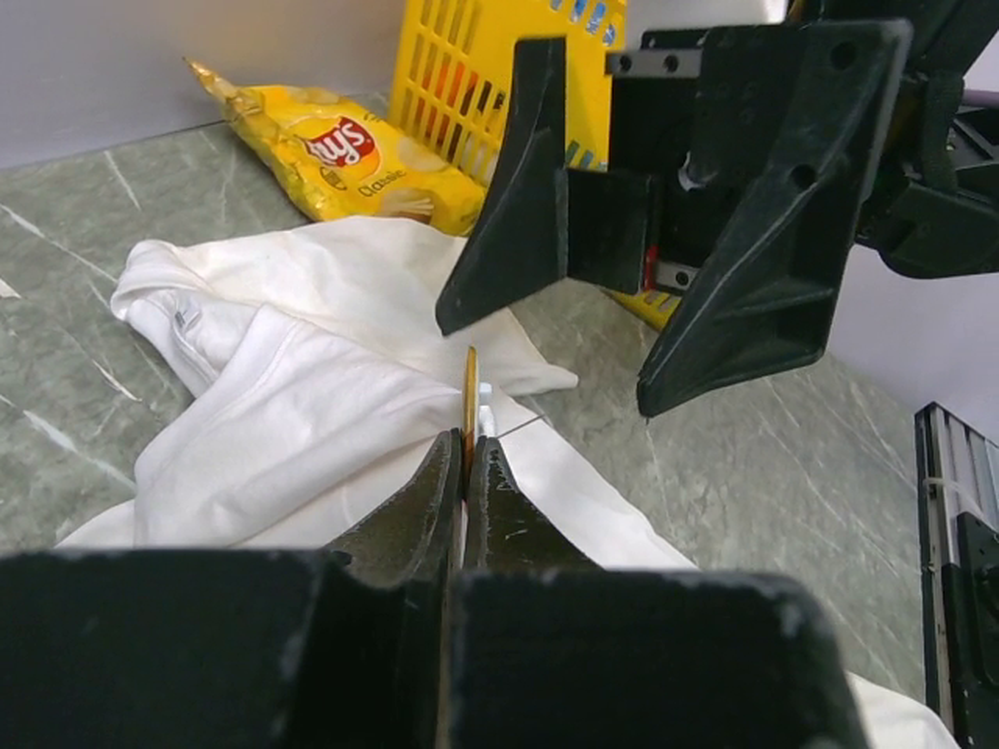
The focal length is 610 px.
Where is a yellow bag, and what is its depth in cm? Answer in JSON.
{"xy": [341, 163], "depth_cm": 51.0}
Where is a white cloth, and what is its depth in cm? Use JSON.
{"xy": [300, 334], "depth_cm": 31.3}
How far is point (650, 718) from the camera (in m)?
0.029
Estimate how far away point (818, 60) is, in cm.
17.1
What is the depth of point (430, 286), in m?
0.444
